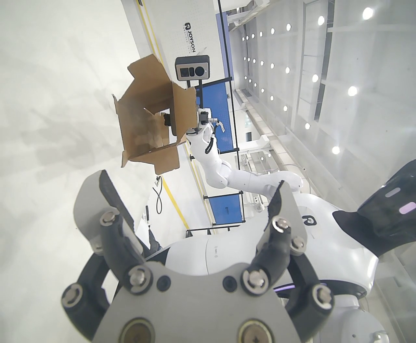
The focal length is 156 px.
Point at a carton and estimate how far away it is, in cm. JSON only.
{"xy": [147, 121], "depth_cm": 28.9}
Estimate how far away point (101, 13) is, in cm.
38.7
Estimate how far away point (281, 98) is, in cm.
535.9
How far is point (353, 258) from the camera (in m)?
0.340
